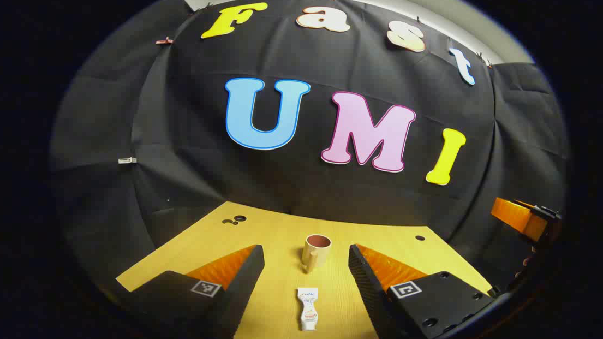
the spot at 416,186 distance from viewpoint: 70 centimeters
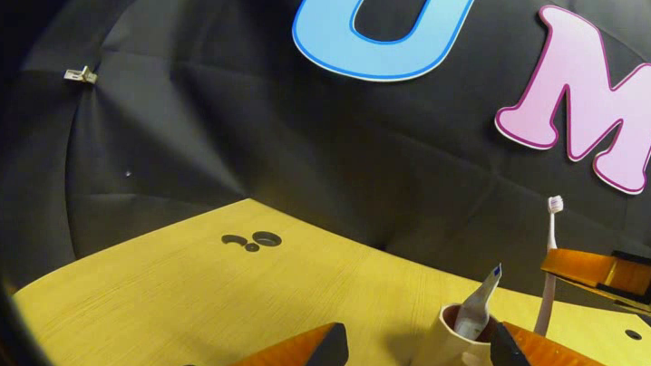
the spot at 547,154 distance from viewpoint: 38 centimeters
